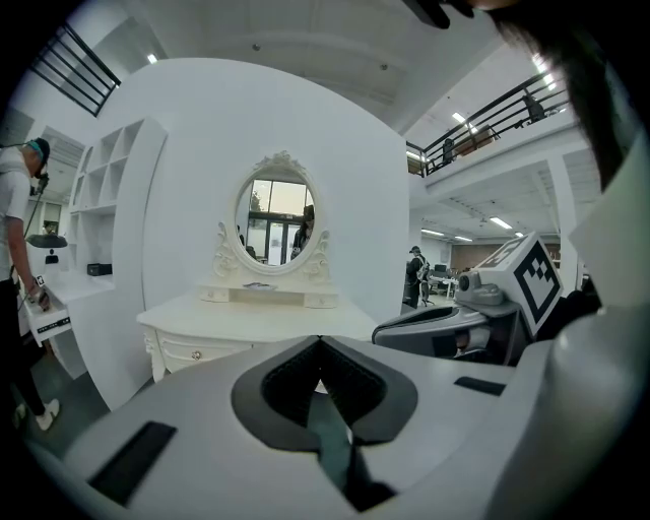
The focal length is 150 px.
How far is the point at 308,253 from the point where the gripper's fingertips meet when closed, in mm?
743

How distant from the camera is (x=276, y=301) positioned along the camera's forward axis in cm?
75.5

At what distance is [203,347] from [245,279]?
17.00 inches

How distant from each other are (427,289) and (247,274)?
443.8 cm

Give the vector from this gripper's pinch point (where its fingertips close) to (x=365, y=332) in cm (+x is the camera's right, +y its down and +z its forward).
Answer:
(15.0, 22.9, 44.2)

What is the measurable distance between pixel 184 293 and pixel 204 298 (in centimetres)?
22.2

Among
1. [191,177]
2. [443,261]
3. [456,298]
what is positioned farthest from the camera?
[443,261]

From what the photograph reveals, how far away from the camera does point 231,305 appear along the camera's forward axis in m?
0.66

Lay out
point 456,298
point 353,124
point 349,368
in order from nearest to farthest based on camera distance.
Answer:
1. point 349,368
2. point 456,298
3. point 353,124

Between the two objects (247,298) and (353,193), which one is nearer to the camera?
(247,298)

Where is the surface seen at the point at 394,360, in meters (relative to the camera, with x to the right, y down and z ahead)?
(0.034, 0.048, 0.062)

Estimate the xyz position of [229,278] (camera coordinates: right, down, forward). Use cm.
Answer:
(-52.9, 10.4, 76.7)

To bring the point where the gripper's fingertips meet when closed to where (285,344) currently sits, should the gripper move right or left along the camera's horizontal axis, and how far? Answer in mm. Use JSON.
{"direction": "left", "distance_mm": 33}

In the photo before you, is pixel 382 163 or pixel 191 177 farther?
pixel 382 163

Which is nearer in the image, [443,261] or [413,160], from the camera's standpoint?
[413,160]

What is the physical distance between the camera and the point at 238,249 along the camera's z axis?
0.77 metres

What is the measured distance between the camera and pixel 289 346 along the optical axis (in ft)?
0.28

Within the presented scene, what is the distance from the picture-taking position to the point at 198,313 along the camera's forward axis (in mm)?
517

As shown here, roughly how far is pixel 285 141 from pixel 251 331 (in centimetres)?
101.6

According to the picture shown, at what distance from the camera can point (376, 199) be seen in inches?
37.33

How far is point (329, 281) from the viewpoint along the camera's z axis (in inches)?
34.77

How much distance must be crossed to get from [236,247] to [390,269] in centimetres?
97.4

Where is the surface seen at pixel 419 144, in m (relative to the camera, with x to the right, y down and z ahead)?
(2.443, -2.962, 2.990)

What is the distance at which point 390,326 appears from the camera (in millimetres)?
132

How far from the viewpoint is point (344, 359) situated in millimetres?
76

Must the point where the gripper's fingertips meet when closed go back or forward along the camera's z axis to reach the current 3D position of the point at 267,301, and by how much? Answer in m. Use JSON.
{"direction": "forward", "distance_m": 0.641}

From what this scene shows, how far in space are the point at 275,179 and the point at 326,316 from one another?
0.81 metres
